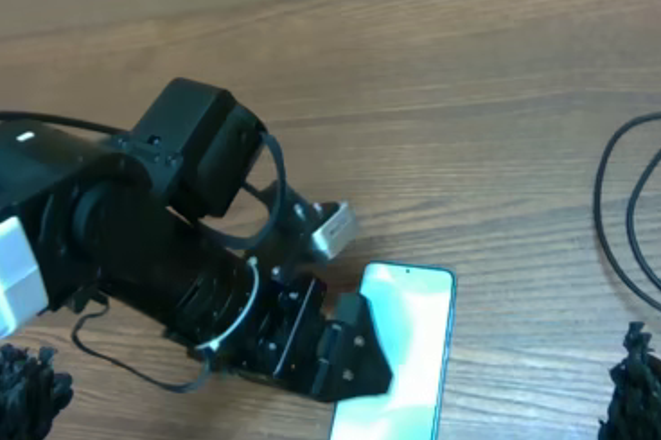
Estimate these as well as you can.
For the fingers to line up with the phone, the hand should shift 32 millimeters right.
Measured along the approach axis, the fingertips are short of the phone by 227 millimeters.
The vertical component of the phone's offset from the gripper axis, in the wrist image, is 274 millimeters down.
